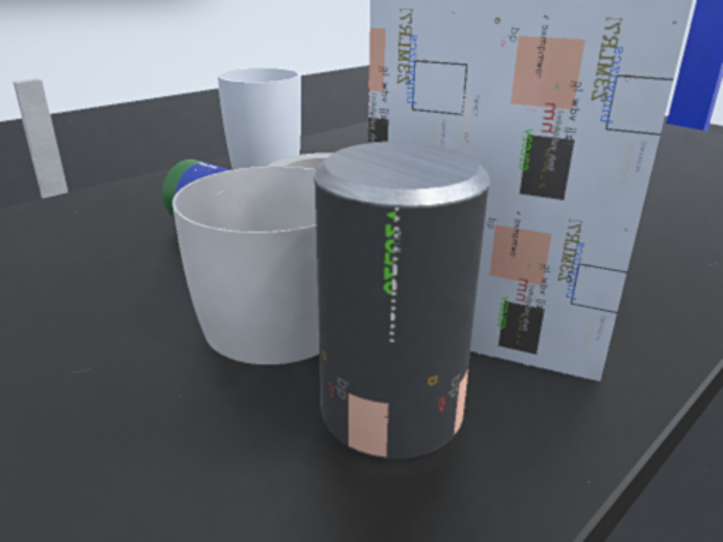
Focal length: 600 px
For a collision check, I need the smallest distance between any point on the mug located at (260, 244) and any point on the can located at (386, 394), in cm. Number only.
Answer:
2.0
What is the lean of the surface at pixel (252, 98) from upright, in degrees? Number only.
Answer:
1
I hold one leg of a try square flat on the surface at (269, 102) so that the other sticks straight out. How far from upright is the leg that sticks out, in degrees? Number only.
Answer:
88
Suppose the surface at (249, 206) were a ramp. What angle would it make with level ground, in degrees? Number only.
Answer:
88
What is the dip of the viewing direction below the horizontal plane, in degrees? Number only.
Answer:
28
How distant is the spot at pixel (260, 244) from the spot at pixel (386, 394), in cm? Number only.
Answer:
9.2
